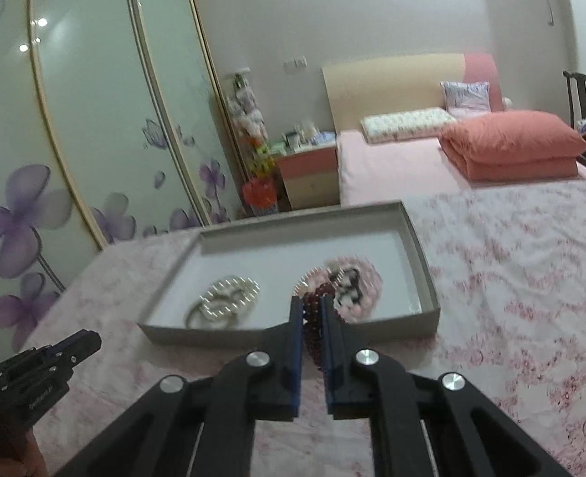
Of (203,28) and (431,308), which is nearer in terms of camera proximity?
(431,308)

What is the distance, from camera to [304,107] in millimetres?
2114

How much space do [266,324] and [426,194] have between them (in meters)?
0.992

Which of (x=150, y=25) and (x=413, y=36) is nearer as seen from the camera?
(x=150, y=25)

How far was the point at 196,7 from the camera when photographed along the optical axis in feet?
5.536

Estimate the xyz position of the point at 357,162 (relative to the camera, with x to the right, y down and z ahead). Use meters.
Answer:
(0.364, -0.431, 1.515)

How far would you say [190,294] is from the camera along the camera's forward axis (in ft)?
1.214

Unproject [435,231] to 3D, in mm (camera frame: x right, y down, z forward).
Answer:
(193, -9, 345)

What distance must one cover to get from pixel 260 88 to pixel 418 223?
213.9 cm

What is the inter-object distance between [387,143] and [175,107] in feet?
4.568

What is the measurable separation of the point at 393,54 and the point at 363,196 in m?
1.465

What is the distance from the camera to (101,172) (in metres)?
1.009

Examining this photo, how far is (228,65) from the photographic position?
1984mm

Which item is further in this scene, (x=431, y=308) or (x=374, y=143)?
(x=374, y=143)

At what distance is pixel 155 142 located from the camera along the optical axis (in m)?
1.383

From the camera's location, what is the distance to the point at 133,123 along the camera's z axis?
121.0 cm

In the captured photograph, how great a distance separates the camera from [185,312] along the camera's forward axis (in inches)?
13.32
